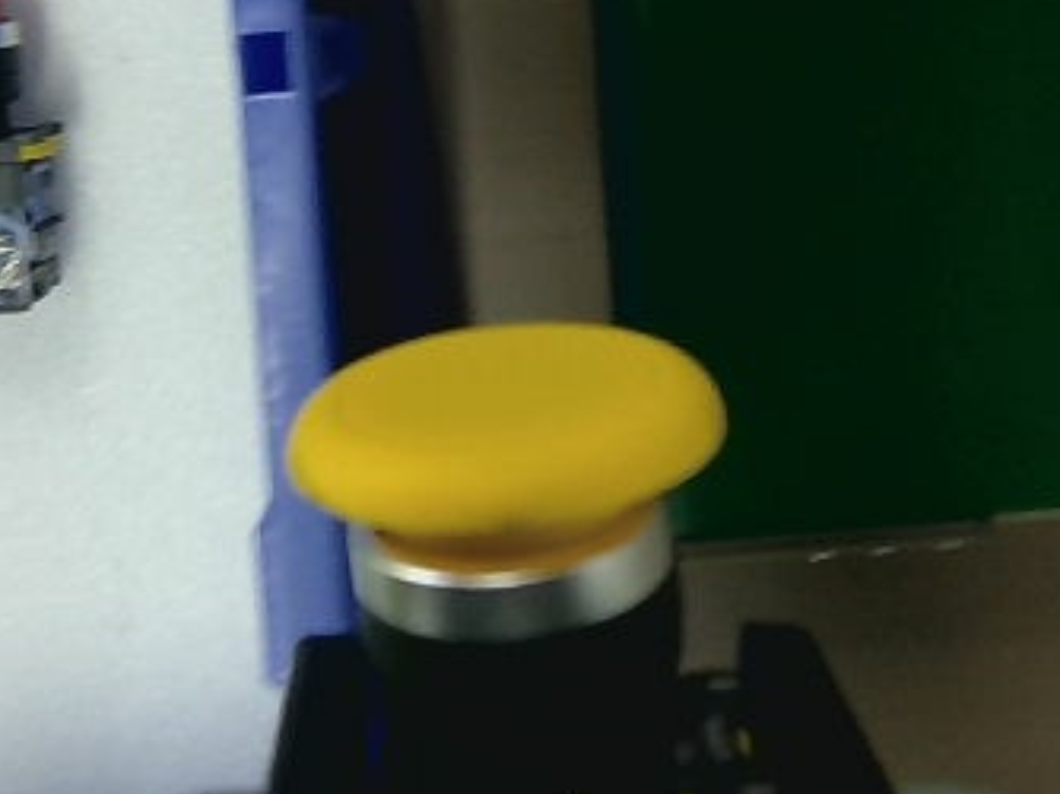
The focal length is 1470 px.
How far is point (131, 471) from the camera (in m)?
0.371
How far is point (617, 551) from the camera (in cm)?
13.3
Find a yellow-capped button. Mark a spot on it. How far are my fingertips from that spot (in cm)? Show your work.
Where the fingertips would meet: at (573, 715), depth ≈ 16.0 cm
Yellow-capped button: at (490, 436), depth ≈ 13.3 cm
Ahead = object depth − fingertip depth = 13.3 − 16.0 = -2.7 cm
Right of the fingertips ≈ -1.0 cm
Down from the fingertips ≈ -3.5 cm
Total distance = √(ahead² + right² + down²) = √((-2.7)² + (-1.0)² + (-3.5)²) = 4.5 cm
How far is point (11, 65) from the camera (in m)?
0.337
